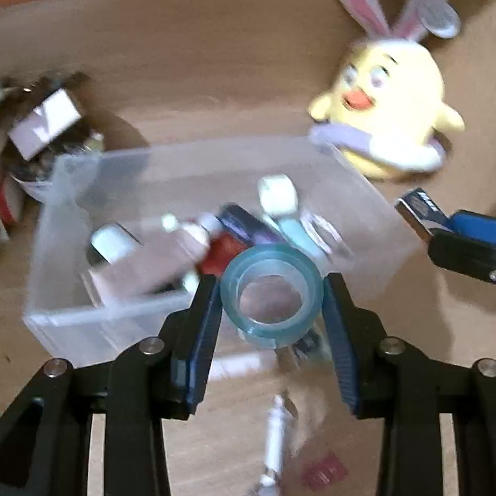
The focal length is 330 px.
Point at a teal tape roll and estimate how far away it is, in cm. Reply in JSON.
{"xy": [283, 261], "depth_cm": 12.6}
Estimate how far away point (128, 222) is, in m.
0.30
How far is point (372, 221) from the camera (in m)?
0.27
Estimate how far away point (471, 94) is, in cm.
34.9
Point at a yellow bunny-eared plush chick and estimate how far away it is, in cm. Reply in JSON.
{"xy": [388, 89], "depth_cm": 33.8}
